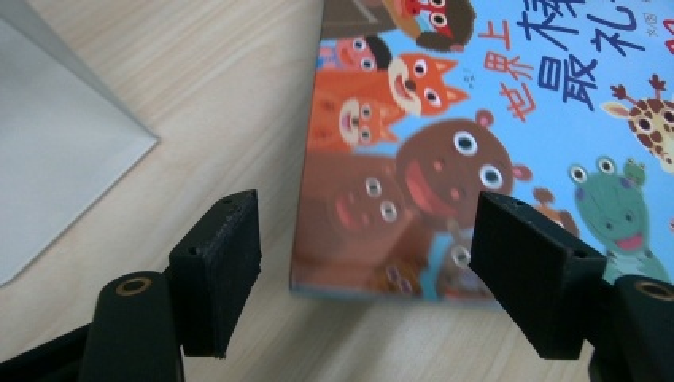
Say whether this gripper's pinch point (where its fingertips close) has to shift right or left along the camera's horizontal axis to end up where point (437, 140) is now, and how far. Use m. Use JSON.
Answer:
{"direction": "right", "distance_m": 0.030}

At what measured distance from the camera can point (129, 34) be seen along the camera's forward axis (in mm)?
168

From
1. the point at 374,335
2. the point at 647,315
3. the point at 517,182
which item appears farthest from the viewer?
the point at 374,335

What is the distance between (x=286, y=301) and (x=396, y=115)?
8.8 centimetres

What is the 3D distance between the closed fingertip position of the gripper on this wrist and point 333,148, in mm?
25

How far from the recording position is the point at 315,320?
143 mm

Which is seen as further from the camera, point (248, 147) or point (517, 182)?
point (248, 147)

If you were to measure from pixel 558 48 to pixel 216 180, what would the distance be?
0.549 ft

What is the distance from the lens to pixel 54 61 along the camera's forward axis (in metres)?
0.157

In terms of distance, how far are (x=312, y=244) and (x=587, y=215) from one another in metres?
0.101

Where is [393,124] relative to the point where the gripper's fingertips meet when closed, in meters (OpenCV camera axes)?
(0.013, -0.033, 0.022)

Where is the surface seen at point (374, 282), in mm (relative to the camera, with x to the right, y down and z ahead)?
(13, 32, 120)

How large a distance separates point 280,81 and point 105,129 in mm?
82

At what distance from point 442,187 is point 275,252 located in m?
0.074

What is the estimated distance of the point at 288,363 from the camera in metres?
0.137

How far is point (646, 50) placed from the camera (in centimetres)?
16.5

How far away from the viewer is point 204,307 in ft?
0.216

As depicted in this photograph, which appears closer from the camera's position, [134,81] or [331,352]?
[331,352]

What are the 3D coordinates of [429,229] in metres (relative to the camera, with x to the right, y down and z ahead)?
(0.033, 0.014, 0.121)

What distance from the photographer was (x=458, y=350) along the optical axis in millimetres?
147

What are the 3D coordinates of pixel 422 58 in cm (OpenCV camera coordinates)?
(3.6, -5.6, 14.6)

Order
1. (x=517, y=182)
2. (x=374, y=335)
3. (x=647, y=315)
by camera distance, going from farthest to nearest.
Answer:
(x=374, y=335) → (x=517, y=182) → (x=647, y=315)

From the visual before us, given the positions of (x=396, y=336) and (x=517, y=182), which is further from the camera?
(x=396, y=336)

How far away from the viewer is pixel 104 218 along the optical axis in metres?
0.142

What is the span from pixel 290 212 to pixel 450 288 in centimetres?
7.5

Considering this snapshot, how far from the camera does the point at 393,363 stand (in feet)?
0.466

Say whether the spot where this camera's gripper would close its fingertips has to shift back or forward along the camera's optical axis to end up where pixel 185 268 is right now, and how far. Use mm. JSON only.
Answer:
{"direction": "back", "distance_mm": 50}
